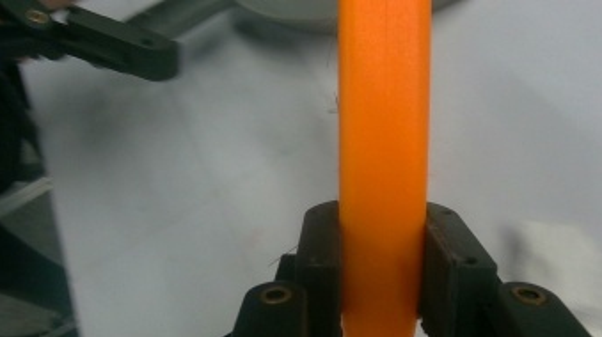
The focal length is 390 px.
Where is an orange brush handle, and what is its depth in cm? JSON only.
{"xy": [384, 25], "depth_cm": 8.4}
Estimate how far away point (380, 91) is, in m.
0.09
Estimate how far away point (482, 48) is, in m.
0.24
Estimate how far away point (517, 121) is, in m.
0.21
